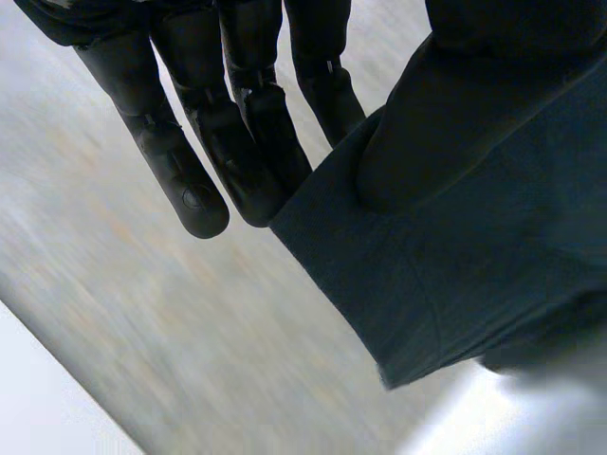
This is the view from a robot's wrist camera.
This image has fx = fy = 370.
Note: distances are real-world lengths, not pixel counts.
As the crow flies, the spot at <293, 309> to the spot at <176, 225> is 24.1 cm.
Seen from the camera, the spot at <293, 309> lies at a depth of 60.5 cm.
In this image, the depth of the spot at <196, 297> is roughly 61.2 cm.
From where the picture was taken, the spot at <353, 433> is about 57.9 cm away.
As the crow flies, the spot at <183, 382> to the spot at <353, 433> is 28.2 cm.
